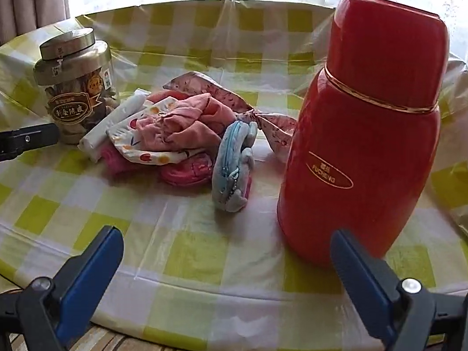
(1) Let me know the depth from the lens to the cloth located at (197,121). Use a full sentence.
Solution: The estimated depth of the cloth located at (197,121) from the camera is 0.318 metres.
